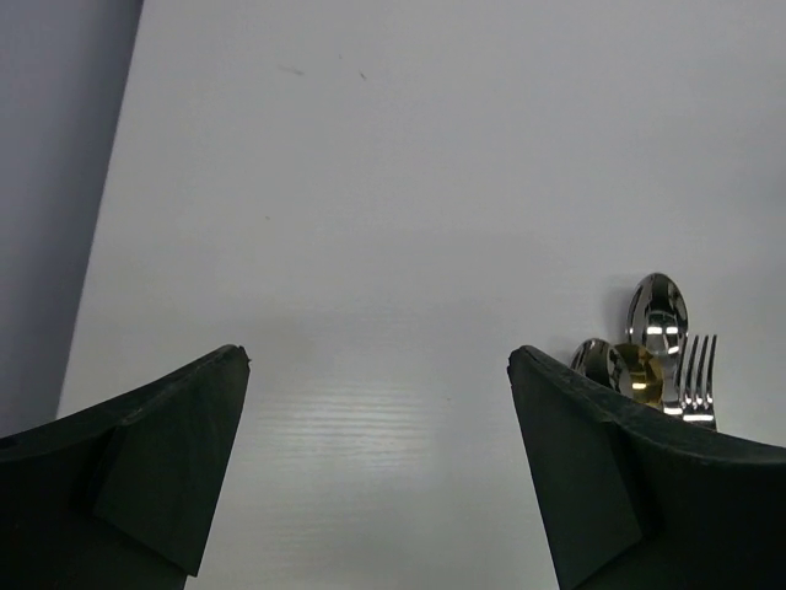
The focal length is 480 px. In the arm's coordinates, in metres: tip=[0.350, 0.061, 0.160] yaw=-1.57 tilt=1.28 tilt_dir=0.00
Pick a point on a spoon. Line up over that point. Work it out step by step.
Spoon: at (656, 325)
Where the gripper would land: (385, 423)
Gap right in the picture: about 0.162 m
Gap up in the picture: about 0.053 m
Picture right, in the arm's axes = (cos(yaw), sin(yaw)) = (cos(-1.57), sin(-1.57)) = (0.001, -1.000)
Picture up, in the arm's axes = (-sin(yaw), cos(yaw)) = (1.000, 0.001)
Move = gap right * picture right + gap up * picture up = 0.162 * (0.001, -1.000) + 0.053 * (1.000, 0.001) = (0.053, -0.162) m
Goal = tip + move = (0.350, 0.061) + (0.053, -0.162) = (0.403, -0.101) m
Length of the move = sqrt(0.053^2 + (-0.162)^2) = 0.170 m
Lined up already (within 0.02 m)? 0.170 >= 0.02, so no
